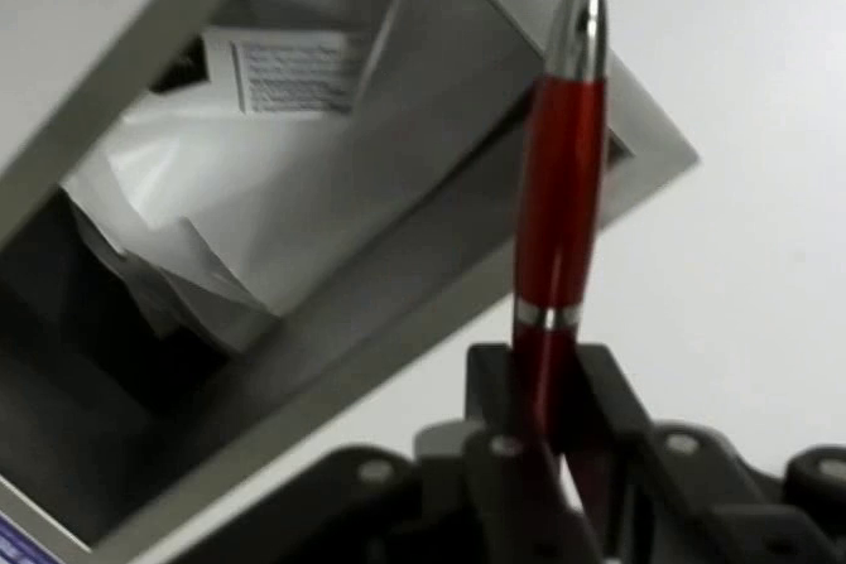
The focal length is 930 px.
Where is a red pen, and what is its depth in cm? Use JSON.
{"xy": [566, 149], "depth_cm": 14.1}
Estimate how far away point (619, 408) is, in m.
0.142
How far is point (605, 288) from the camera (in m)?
0.335
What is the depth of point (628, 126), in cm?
30.0
